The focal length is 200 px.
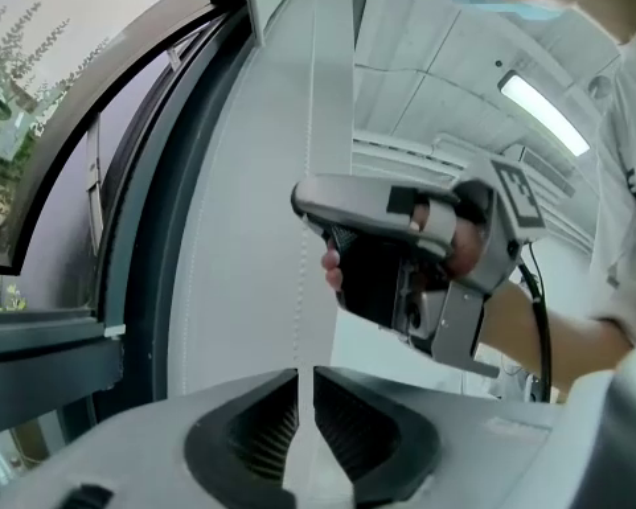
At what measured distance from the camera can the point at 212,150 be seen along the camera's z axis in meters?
0.276

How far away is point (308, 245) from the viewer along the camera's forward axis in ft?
0.848

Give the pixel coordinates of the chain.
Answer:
(298, 310)

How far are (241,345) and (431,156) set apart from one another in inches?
80.01

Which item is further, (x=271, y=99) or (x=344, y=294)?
(x=271, y=99)

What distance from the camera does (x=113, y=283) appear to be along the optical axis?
15.5 centimetres

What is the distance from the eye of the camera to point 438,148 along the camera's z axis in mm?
1553

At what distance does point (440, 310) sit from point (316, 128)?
1.010 ft

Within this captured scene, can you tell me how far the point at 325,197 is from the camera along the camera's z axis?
122mm

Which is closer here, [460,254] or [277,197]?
[460,254]

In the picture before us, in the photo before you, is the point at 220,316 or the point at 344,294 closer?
the point at 344,294

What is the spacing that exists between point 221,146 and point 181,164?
0.253 ft

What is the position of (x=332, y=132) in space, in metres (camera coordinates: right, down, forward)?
(0.026, -0.194, 0.297)

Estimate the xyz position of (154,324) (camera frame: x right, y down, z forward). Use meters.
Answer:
(-0.202, 0.084, 0.190)

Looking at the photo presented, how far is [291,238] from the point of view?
25.9 centimetres

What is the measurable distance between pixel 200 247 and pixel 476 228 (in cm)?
29.3

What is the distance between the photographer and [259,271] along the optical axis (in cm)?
24.5

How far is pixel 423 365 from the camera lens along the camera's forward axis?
5.193 ft
